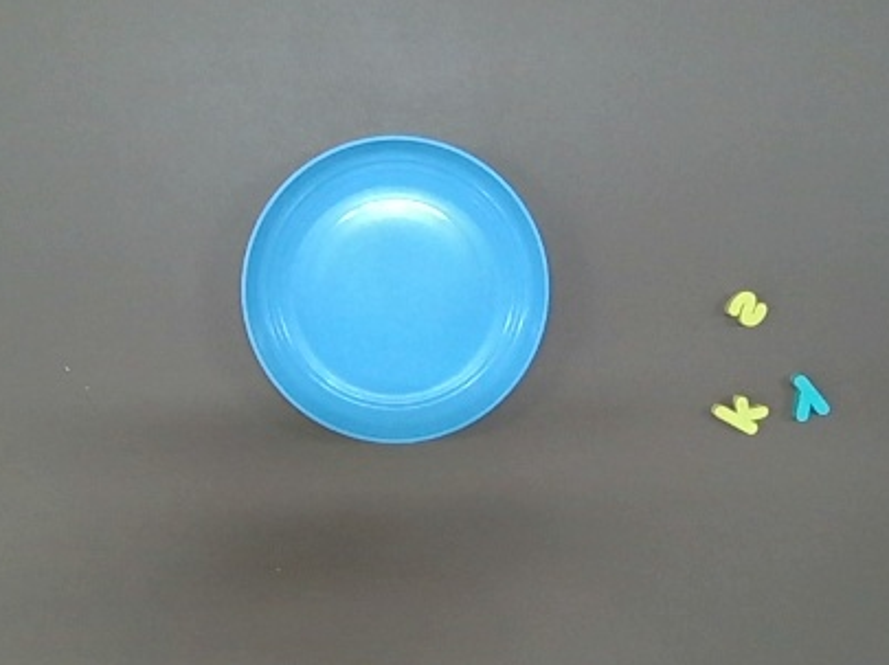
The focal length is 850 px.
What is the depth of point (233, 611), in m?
0.61
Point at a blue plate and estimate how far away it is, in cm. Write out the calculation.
Location: (398, 257)
Edge pixels: (395, 137), (395, 442)
Apparent size = 442 − 137 = 305 px
True size ≈ 19.6 cm
Depth = focal length × true size / apparent size = 850 × 19.6 / 305 = 54.6 cm
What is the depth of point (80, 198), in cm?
55.9
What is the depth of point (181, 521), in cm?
60.0
